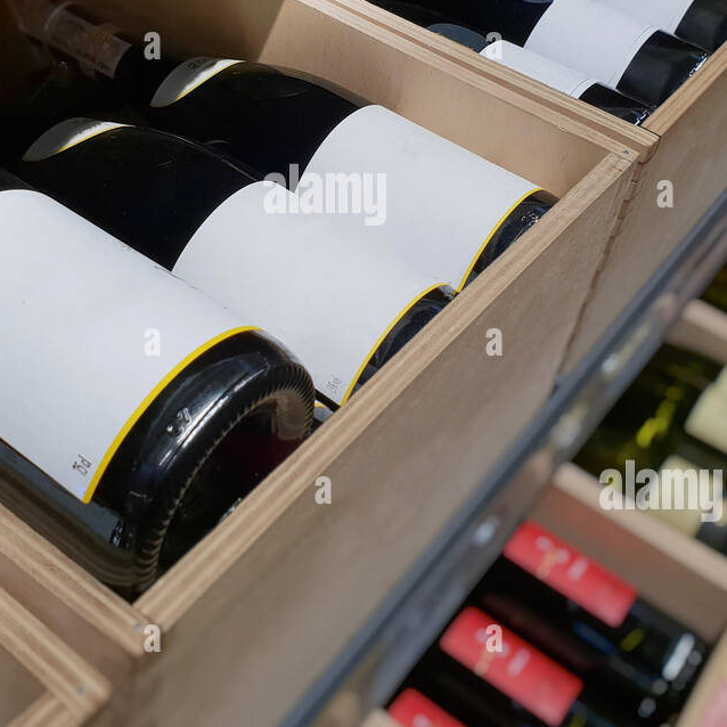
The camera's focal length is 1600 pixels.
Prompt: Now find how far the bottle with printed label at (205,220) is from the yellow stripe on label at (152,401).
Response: Looks like 126 mm.

